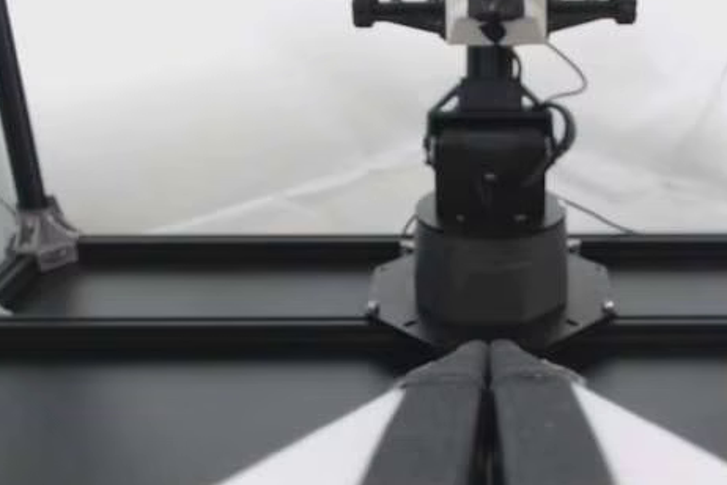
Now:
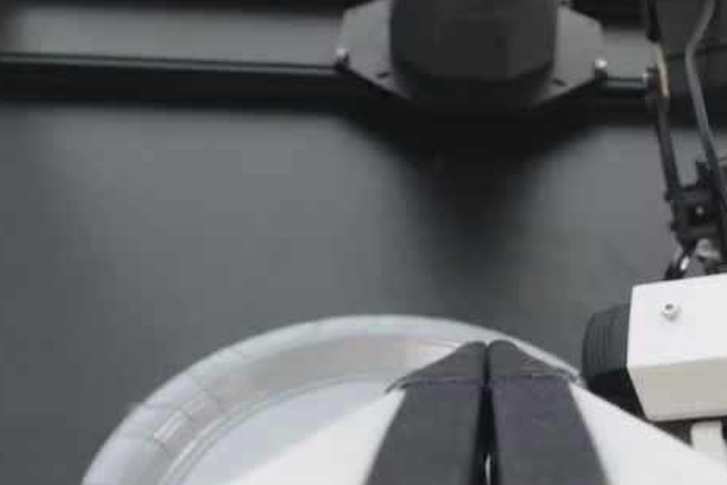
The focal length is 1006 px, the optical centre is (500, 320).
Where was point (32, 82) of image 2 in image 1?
[89, 343]
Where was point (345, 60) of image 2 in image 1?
[375, 311]
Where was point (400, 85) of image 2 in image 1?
[425, 332]
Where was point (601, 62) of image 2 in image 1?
[610, 302]
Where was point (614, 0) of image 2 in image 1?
[619, 246]
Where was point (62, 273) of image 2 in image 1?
out of view
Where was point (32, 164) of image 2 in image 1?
[88, 418]
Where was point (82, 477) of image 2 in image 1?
out of view
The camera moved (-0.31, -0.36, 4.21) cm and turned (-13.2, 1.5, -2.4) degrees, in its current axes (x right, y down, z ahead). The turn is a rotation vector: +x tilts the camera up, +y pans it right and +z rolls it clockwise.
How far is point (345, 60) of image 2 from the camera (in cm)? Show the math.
Same point in image 1: (375, 311)
Lens distortion: small
Corrected for the turn = (375, 311) rotated by (13.2, -1.5, 2.4) degrees = (349, 68)
Shift in y = 68 - 60 = 8 px, too small to triangulate
Estimated depth ≈ 72.8 cm
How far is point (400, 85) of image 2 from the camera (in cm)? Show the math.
Same point in image 1: (425, 332)
Lens distortion: small
Corrected for the turn = (425, 332) rotated by (13.2, -1.5, 2.4) degrees = (401, 93)
Shift in y = 93 - 85 = 8 px, too small to triangulate
Estimated depth ≈ 70.3 cm
